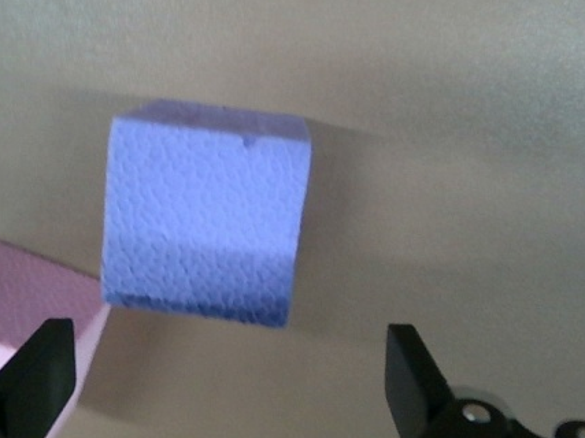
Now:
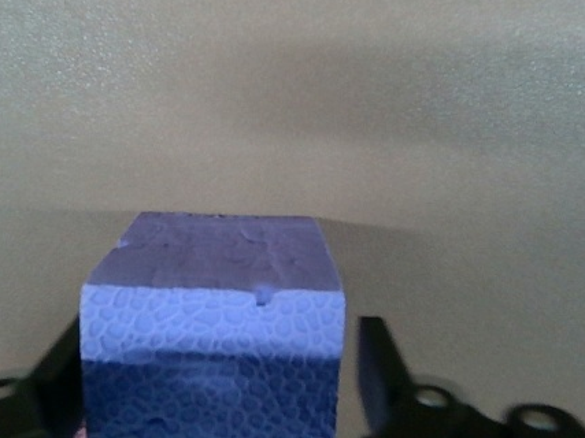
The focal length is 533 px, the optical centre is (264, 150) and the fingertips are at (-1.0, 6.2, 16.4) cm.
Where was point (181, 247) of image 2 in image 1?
[190, 116]
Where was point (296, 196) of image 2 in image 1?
[288, 97]
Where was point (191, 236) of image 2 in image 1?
[198, 113]
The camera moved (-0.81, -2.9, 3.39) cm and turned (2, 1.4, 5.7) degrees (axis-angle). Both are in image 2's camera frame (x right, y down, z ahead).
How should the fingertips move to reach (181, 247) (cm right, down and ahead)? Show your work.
Match in image 1: (190, 116)
Lens distortion: small
Without the rotation = (190, 116) rotated by (-2, -1.4, -5.7) degrees = (175, 143)
Shift in y = 143 - 247 = -104 px
Pixels from centre = 143 - 150 = -7 px
Depth = (focal length · move down - pixels from centre · move ahead) / shift = (533 · (-2.9) - (-7) · 3.39) / (-104) = (-1545.7 - (-23.73)) / (-104) = -1521.97 / (-104) = 14.6 cm
Right of the camera = (x - centre x) · depth / focal length = (181 - 264) · 14.6 / 533 = -2.3 cm
Down from the camera = (y - centre y) · depth / focal length = (247 - 150) · 14.6 / 533 = 2.7 cm
From the fingertips = (right, down, depth) - fingertips = (-2.3, 2.7, 14.6) - (-1.0, 6.2, 16.4) = (-1.3, -3.5, -1.8) cm
Between the fingers? no
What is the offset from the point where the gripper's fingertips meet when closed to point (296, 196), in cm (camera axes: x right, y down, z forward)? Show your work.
Match in image 1: (288, 97)
Lens distortion: small
Without the rotation = (288, 97) rotated by (-2, -1.4, -5.7) degrees = (270, 114)
Shift in y = 114 - 196 = -82 px
Pixels from centre = 114 - 150 = -36 px
Depth = (focal length · move down - pixels from centre · move ahead) / shift = (533 · (-2.9) - (-36) · 3.39) / (-82) = (-1545.7 - (-122.04)) / (-82) = -1423.66 / (-82) = 17.4 cm
Right of the camera = (x - centre x) · depth / focal length = (296 - 264) · 17.4 / 533 = 1.0 cm
Down from the camera = (y - centre y) · depth / focal length = (196 - 150) · 17.4 / 533 = 1.5 cm
From the fingertips = (right, down, depth) - fingertips = (1.0, 1.5, 17.4) - (-1.0, 6.2, 16.4) = (2.0, -4.7, 1.0) cm
Between the fingers? no
